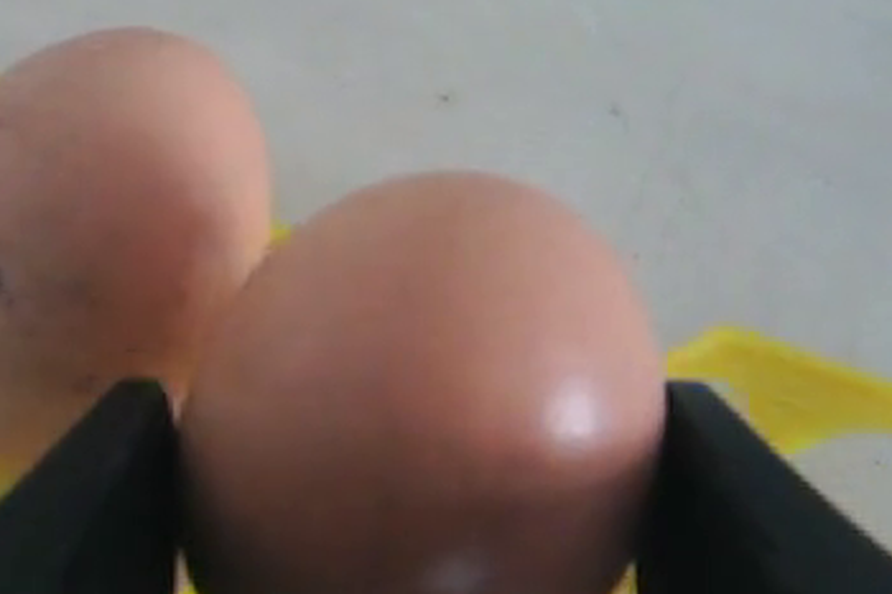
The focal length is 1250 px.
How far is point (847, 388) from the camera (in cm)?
20.6
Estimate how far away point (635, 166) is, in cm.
21.9
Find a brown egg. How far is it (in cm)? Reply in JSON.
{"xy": [419, 429], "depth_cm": 10.0}
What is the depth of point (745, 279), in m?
0.212
